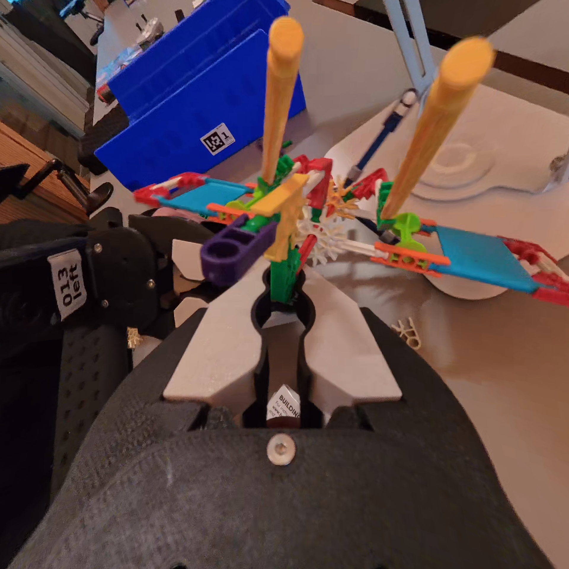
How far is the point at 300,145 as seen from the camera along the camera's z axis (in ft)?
1.030

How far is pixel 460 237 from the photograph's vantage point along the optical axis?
5.05 inches

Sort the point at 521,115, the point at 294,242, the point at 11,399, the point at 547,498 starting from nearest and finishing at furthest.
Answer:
the point at 294,242, the point at 547,498, the point at 521,115, the point at 11,399

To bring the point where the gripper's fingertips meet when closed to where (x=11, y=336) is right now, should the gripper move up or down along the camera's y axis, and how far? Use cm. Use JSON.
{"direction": "down", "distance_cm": 3.8}

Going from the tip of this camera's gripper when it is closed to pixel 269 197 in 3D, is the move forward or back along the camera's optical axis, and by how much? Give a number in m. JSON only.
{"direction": "back", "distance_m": 0.073}

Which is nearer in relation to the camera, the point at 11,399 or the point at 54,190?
the point at 11,399

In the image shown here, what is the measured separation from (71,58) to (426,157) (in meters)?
2.534

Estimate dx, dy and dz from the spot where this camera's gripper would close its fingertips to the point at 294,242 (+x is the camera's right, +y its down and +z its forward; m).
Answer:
(0.003, -0.001, -0.059)

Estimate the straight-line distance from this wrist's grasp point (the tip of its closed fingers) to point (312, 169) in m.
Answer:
0.058

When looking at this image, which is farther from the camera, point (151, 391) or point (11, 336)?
point (11, 336)

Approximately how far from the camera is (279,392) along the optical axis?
202 mm

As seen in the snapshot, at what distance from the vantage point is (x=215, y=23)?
1.227ft

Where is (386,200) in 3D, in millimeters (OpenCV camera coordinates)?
(48, -40, 112)

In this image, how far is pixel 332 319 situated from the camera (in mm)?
89

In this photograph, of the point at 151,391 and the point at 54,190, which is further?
the point at 54,190

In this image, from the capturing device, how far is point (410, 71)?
21.1 cm

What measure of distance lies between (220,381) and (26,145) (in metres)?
0.900

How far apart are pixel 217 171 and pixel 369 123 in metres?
0.219

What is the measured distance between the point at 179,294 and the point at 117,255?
47 mm

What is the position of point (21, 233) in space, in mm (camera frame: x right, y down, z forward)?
(-325, -64, 295)

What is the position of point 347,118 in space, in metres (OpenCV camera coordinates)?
(0.079, -0.207, 0.298)

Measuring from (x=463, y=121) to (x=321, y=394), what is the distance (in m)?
0.295

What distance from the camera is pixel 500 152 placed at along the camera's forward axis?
8.04 inches

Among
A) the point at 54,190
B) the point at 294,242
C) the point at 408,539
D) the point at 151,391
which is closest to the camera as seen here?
the point at 408,539

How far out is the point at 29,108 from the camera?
3.150 m

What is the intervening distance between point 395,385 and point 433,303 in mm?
148

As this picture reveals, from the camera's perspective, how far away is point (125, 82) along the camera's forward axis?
0.406 m
